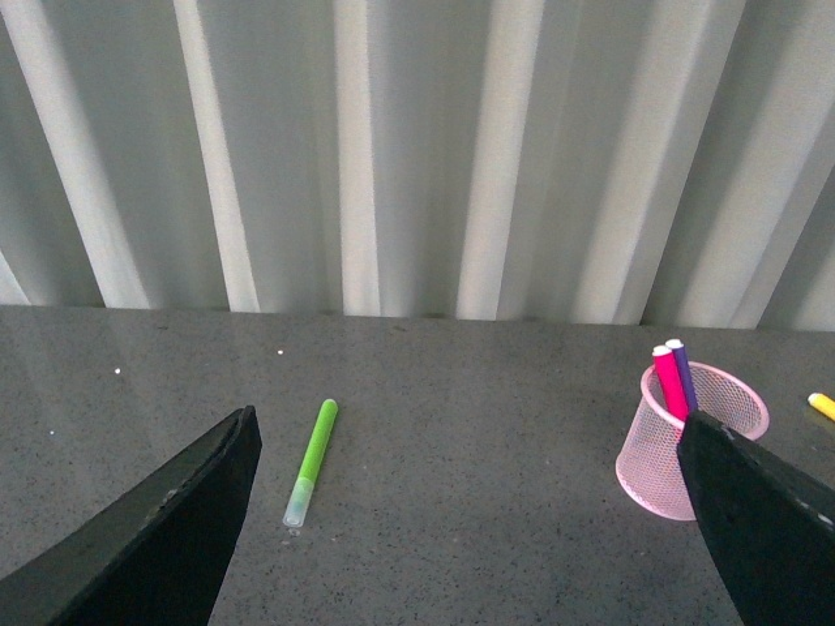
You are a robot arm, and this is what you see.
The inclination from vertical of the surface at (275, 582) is 90 degrees.
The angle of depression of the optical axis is 30 degrees.
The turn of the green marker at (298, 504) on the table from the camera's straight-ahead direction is 4 degrees.
